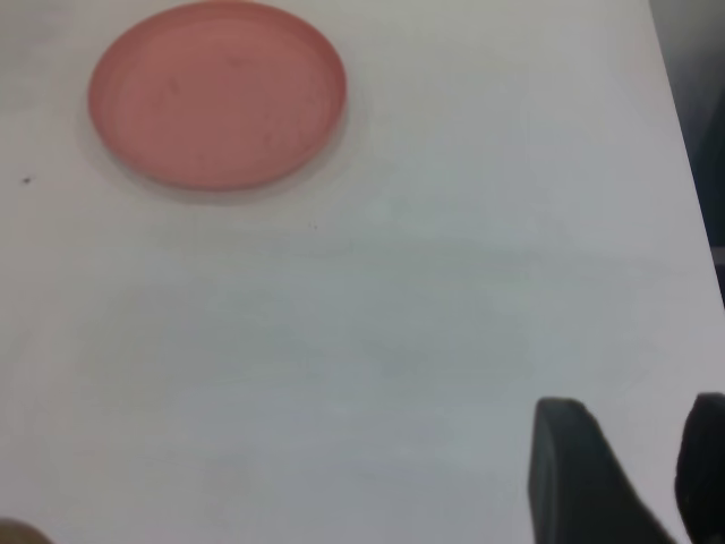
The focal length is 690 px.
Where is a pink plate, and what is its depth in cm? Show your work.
Location: (218, 95)
Edges: (88, 96), (346, 96)
Apparent size = 346 - 88 = 258 px
Real size ≈ 20.5 cm
Distance from the camera = focal length × real size / apparent size = 690 × 20.5 / 258 = 54.8 cm
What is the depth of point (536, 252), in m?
0.510
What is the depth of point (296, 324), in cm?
47.3
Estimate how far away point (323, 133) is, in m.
0.550
